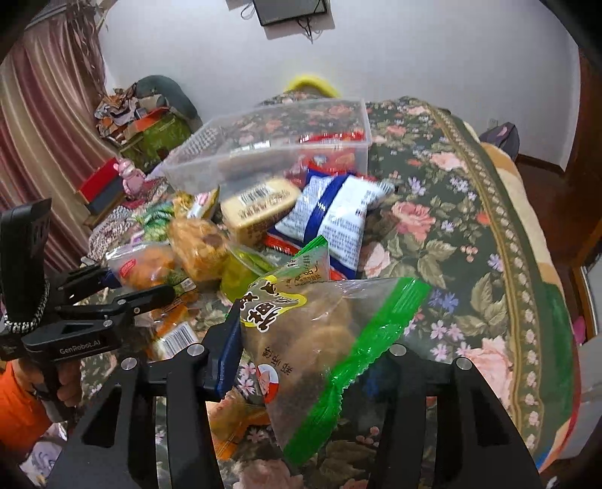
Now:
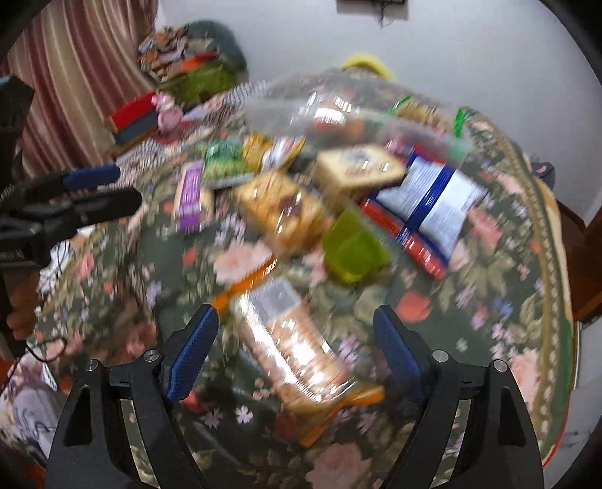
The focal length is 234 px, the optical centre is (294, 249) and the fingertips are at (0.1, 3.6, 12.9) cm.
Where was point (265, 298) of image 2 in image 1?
[172, 340]
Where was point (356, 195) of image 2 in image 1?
[255, 231]
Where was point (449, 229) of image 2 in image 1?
[344, 240]
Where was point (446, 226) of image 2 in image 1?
[339, 238]
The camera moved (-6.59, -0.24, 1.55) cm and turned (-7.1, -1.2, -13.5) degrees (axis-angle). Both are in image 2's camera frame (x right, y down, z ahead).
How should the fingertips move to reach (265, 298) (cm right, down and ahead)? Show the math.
In image 1: (172, 340)
Lens distortion: too large to triangulate
Depth by eye ≈ 11.4 cm
Right of the camera = (x − centre x) × depth / focal length = (265 − 294) × 11.4 / 234 = -1.4 cm
Down from the camera = (y − centre y) × depth / focal length = (298 − 249) × 11.4 / 234 = 2.4 cm
Offset = (right, down, depth) − fingertips = (-1.4, 2.4, 11.4) − (0.1, 3.6, 12.9) = (-1.5, -1.2, -1.5) cm
Is that point where the fingertips would close? maybe
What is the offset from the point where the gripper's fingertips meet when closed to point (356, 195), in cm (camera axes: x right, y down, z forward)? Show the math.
In image 1: (255, 231)
Lens distortion: small
Without the rotation = (255, 231) rotated by (7.1, 1.2, 13.5) degrees = (268, 194)
Disparity in x = 268 − 356 = -88 px
Pixels from centre = 268 − 294 = -26 px
Depth = (focal length × move right − pixels from centre × move ahead) / disparity = (234 × (-6.59) − (-26) × 1.55) / (-88) = (-1542.06 − (-40.3)) / (-88) = -1501.76 / (-88) = 17.1 cm
Right of the camera ≈ 4.7 cm
Down from the camera ≈ -4.2 cm
Offset = (right, down, depth) − fingertips = (4.7, -4.2, 17.1) − (0.1, 3.6, 12.9) = (4.6, -7.8, 4.2) cm
Is that point where the fingertips would close? no
